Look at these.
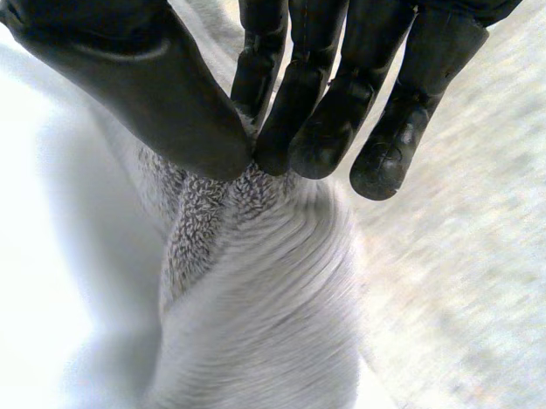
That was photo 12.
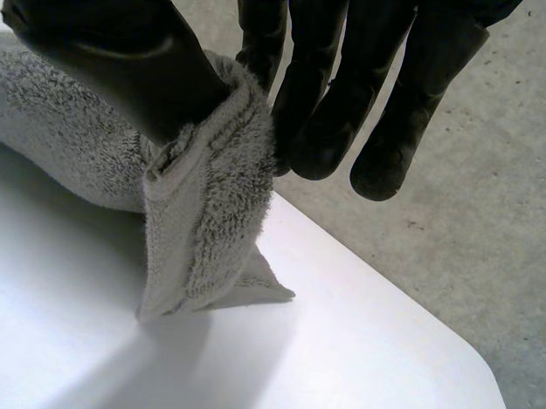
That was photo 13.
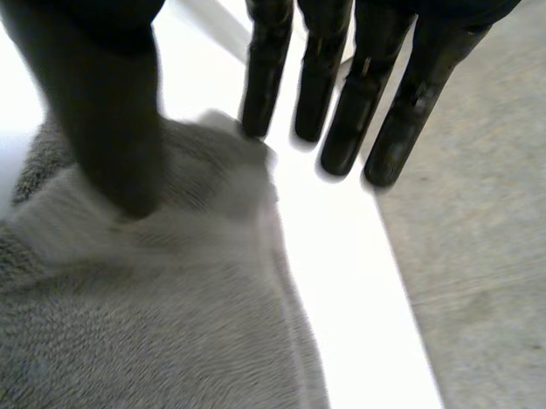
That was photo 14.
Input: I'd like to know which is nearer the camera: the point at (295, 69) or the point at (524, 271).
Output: The point at (524, 271)
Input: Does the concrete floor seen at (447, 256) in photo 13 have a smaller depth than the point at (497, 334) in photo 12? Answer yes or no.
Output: No
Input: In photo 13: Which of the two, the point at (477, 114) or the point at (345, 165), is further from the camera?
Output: The point at (345, 165)
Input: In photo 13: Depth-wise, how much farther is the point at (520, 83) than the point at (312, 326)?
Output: 105 mm
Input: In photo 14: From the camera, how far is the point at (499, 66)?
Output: 621 mm
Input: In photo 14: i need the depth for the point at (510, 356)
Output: 506 mm
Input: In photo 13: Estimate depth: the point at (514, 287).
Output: 555 mm
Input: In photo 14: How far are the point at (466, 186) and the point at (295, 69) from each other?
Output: 375 mm
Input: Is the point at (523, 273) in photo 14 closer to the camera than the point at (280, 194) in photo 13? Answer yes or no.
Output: Yes
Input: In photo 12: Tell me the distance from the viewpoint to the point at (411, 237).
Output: 574 mm
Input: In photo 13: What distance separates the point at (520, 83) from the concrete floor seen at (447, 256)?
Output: 286 mm
